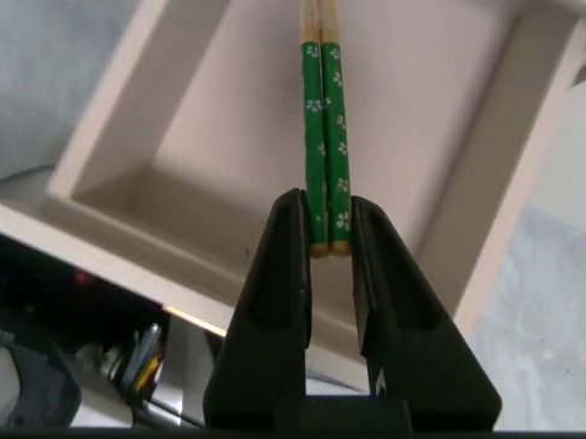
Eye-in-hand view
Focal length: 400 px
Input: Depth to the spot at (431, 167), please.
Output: 49.1 centimetres.
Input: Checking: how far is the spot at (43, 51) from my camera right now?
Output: 86.8 centimetres.
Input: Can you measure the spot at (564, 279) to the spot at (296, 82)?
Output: 76.9 centimetres.
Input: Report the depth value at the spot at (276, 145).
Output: 47.5 centimetres.
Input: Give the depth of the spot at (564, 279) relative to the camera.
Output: 86.4 centimetres.
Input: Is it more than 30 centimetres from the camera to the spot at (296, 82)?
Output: Yes.
